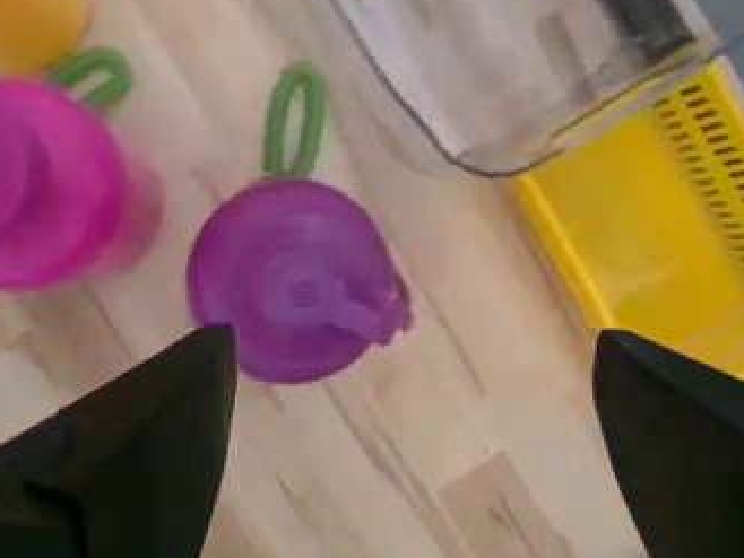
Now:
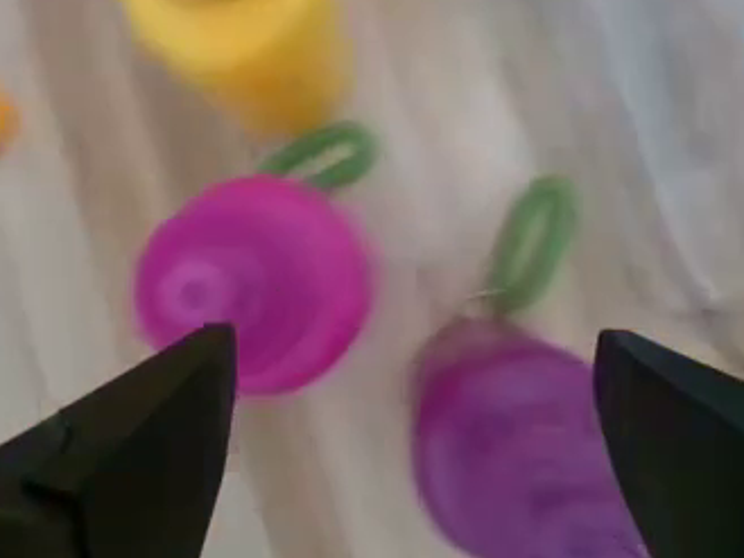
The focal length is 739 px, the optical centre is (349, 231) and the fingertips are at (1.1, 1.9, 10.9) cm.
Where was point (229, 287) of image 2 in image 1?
out of view
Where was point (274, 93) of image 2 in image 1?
out of view
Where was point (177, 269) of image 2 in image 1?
out of view
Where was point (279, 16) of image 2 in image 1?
out of view
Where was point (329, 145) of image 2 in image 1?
[86, 73]
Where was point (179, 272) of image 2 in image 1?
out of view
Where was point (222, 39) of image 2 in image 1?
out of view
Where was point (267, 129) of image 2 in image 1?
[10, 57]
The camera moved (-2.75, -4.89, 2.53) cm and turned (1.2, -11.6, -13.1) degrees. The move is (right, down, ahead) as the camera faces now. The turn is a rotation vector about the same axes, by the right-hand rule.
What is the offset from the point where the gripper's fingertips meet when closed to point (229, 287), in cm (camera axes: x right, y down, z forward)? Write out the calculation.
In image 1: out of view, so can't triangulate
Depth ≈ 17.6 cm
Right of the camera = (x - centre x) · depth / focal length = (229 - 349) · 17.6 / 739 = -2.9 cm
Down from the camera = (y - centre y) · depth / focal length = (287 - 231) · 17.6 / 739 = 1.3 cm
Offset = (right, down, depth) - fingertips = (-2.9, 1.3, 17.6) - (1.1, 1.9, 10.9) = (-4.0, -0.6, 6.7) cm
Would closing now pinch that exact spot? no
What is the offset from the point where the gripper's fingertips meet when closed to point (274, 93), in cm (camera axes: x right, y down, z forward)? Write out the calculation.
In image 1: out of view, so can't triangulate
Depth ≈ 28.5 cm
Right of the camera = (x - centre x) · depth / focal length = (274 - 349) · 28.5 / 739 = -2.9 cm
Down from the camera = (y - centre y) · depth / focal length = (93 - 231) · 28.5 / 739 = -5.3 cm
Offset = (right, down, depth) - fingertips = (-2.9, -5.3, 28.5) - (1.1, 1.9, 10.9) = (-4.0, -7.2, 17.6) cm
Would closing now pinch that exact spot? no
